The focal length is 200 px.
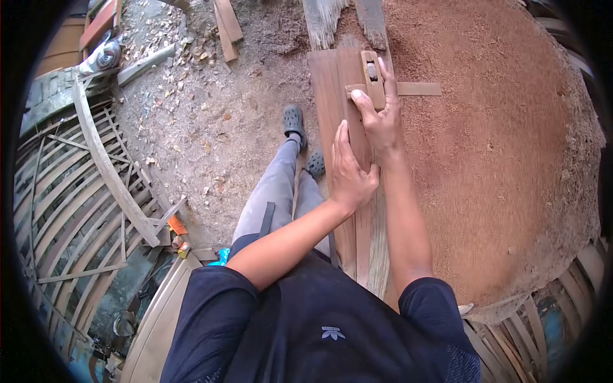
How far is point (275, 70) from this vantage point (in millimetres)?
946

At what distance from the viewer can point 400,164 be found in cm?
29.6

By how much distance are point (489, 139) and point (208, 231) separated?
2087mm

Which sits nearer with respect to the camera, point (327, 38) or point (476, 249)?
point (327, 38)

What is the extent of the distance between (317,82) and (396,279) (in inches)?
17.29

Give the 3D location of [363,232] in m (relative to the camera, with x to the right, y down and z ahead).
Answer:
(0.115, 0.095, 0.442)

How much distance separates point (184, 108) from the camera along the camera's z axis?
1.125m

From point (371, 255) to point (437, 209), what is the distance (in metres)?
0.276

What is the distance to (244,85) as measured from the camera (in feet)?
3.363

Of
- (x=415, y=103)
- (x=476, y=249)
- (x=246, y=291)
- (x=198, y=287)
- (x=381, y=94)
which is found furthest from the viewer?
(x=476, y=249)

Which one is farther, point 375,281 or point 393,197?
point 375,281

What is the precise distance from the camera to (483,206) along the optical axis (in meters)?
0.480

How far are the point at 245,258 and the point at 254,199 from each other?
364 mm

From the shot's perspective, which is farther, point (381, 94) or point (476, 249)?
point (476, 249)

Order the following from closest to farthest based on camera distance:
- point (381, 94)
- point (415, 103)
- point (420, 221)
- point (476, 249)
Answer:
1. point (381, 94)
2. point (420, 221)
3. point (415, 103)
4. point (476, 249)

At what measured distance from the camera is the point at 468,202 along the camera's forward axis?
1.648 feet

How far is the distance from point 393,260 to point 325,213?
6.66 inches

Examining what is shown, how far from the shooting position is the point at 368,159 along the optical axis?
0.360 metres

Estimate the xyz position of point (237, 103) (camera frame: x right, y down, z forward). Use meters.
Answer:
(-0.484, -0.564, 1.101)

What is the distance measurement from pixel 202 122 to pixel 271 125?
0.525 metres

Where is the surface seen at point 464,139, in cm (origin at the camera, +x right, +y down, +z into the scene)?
(43.3, -14.9, 42.9)

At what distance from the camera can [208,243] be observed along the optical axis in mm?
1763

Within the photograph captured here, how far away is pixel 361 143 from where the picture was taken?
346mm
